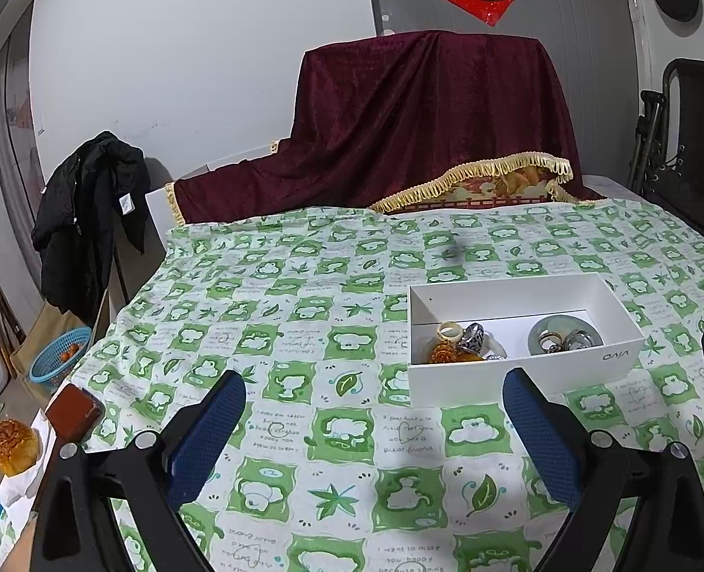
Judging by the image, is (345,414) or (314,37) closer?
(345,414)

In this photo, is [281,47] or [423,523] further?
[281,47]

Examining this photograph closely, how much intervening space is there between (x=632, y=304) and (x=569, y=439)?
29.1cm

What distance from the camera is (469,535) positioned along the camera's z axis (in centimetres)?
12.8

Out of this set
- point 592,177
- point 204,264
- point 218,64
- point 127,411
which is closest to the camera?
point 127,411

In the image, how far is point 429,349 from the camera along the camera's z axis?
0.815 feet

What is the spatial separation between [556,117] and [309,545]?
1.919ft

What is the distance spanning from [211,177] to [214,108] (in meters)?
0.435

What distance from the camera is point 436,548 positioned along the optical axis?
0.414ft

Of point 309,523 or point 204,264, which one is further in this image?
point 204,264

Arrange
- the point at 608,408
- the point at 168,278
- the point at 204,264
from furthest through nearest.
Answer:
the point at 204,264 > the point at 168,278 > the point at 608,408

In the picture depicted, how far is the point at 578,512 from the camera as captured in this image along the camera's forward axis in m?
0.039

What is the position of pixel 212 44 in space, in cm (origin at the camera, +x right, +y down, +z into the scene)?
(-40.6, -66.7, 64.1)

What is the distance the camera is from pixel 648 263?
0.279 metres

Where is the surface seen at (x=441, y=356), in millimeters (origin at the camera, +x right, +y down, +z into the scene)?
(66, 53, 228)

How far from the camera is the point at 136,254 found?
0.942m

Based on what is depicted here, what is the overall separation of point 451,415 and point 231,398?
160 millimetres

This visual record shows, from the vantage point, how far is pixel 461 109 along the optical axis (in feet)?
1.340

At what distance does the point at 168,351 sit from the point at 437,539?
30.6cm

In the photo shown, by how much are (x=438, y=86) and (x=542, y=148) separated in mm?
198

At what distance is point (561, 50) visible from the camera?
0.527m

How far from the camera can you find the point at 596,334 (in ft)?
0.706

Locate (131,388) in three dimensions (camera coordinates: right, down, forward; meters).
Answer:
(-0.231, 0.105, 0.262)
